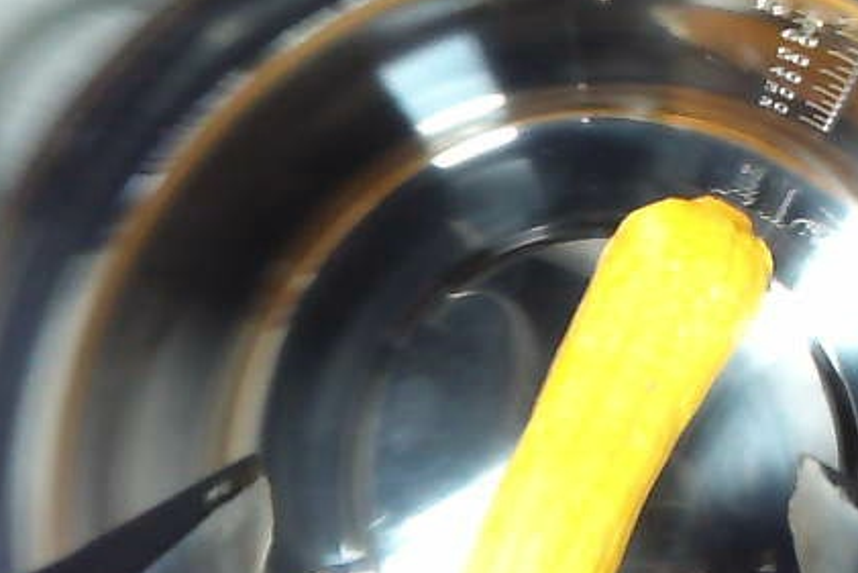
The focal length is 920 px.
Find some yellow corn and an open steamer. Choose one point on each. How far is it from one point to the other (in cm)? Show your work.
Yellow corn: at (602, 457), depth ≈ 20.0 cm
Open steamer: at (111, 327), depth ≈ 18.9 cm
Difference in the image plane ≈ 10.5 cm
Depth difference = 20.0 − 18.9 = 1.1 cm
Total distance = √(difference in the image plane² + depth difference²) = √(10.5² + 1.1²) = 10.6 cm
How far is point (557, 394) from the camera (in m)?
0.207
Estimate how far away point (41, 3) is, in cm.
34.5
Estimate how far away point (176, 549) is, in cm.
10.1
